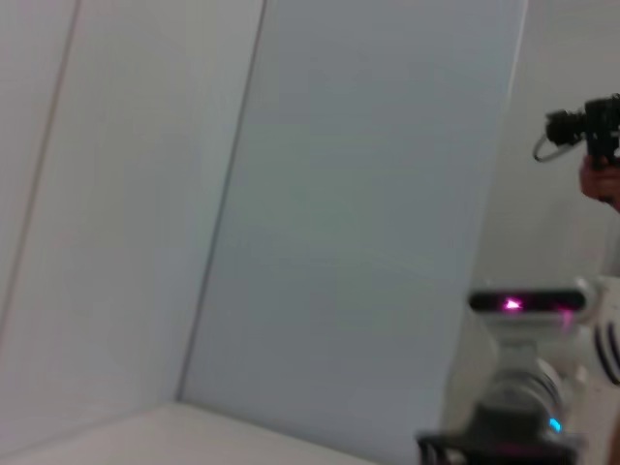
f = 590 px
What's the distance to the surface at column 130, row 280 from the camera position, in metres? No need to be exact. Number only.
0.73
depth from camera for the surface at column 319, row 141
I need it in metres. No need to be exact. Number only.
0.92
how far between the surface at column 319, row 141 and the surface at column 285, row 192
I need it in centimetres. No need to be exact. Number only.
9
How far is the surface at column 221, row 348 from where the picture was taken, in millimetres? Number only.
921
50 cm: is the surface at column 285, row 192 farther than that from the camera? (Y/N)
Y
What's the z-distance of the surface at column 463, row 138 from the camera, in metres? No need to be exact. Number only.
0.88
